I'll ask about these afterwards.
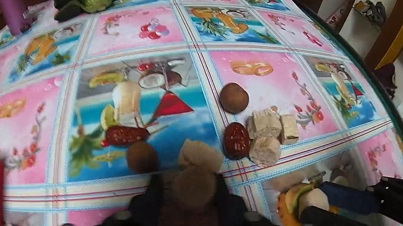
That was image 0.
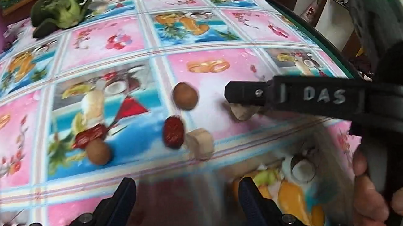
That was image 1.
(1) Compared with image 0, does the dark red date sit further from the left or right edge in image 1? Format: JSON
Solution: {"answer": "right"}
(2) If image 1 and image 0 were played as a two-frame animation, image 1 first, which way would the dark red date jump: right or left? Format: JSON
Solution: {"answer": "right"}
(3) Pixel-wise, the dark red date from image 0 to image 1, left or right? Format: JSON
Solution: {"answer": "left"}
